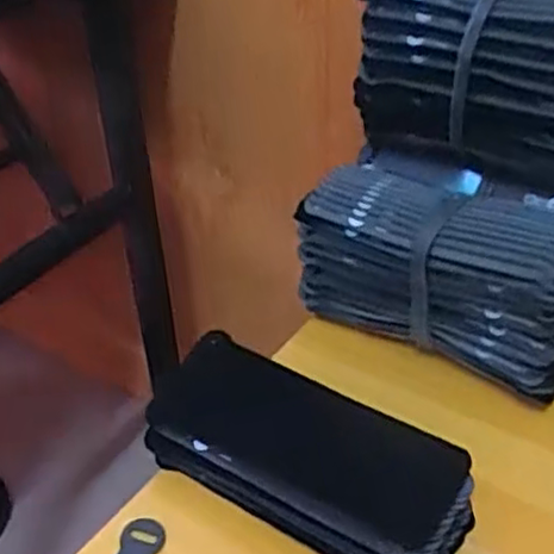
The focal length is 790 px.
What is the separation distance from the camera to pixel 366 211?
57.9 centimetres

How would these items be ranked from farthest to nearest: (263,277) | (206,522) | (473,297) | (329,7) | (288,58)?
(263,277), (288,58), (329,7), (473,297), (206,522)

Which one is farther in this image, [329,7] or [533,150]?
[329,7]

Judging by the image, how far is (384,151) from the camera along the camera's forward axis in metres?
0.64

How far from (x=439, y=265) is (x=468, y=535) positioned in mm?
180

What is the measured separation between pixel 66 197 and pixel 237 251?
369 mm

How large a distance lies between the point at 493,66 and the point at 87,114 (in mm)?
546

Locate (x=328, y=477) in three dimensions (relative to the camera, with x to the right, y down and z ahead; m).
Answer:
(0.031, 0.121, 0.472)

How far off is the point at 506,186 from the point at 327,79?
35.7 centimetres

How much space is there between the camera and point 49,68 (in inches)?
33.09

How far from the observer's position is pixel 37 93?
0.88m

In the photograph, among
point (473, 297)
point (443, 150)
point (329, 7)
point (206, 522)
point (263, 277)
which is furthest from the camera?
point (263, 277)

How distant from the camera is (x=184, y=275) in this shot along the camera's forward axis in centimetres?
117.6

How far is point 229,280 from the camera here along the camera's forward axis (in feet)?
3.85

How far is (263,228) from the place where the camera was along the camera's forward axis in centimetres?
109.4

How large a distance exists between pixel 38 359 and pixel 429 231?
931mm

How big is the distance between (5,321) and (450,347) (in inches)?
34.00

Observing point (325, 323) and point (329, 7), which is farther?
point (329, 7)

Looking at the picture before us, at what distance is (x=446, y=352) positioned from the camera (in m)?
0.59

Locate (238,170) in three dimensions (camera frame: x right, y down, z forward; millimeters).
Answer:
(-51, -138, 1042)

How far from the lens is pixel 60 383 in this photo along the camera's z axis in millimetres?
1352

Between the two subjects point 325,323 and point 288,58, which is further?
point 288,58

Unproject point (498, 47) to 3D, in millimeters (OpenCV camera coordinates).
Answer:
(145, -151, 543)
